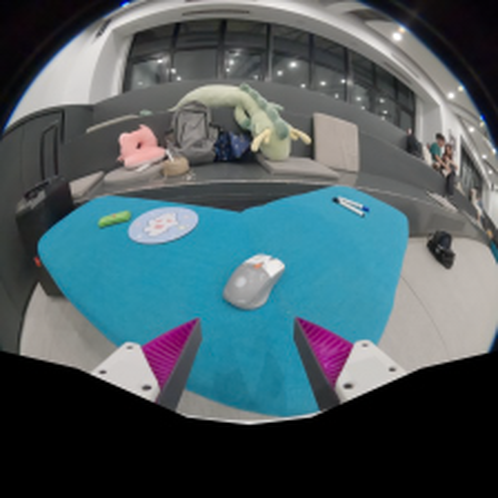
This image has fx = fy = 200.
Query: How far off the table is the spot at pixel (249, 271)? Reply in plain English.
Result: It's 4 centimetres up.
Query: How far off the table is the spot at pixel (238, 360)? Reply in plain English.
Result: It's 0 centimetres up.
